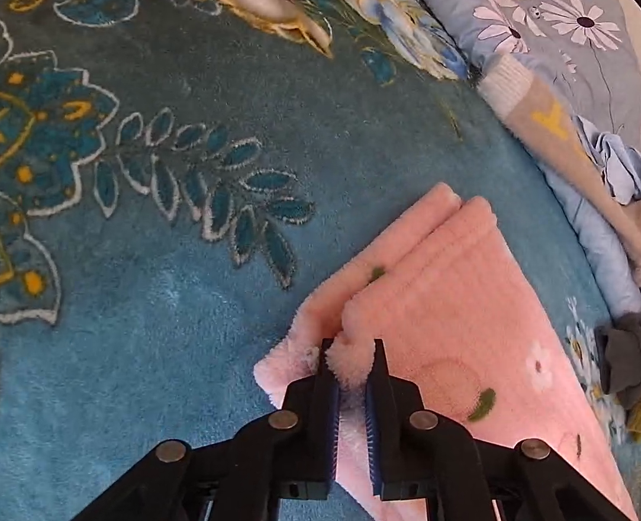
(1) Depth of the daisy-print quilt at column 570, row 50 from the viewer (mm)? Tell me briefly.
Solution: Measured from the camera, the daisy-print quilt at column 570, row 50 is 578 mm away.
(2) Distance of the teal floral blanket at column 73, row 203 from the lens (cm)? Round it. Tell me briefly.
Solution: The teal floral blanket at column 73, row 203 appears at a camera distance of 11 cm.
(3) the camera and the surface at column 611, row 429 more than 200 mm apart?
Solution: yes
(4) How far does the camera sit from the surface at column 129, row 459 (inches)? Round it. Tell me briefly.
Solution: In this image, the depth of the surface at column 129, row 459 is roughly 4 in.
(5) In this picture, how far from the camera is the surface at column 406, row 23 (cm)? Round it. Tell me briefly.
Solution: In camera coordinates, the surface at column 406, row 23 has a depth of 36 cm.
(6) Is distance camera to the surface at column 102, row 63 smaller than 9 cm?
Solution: no
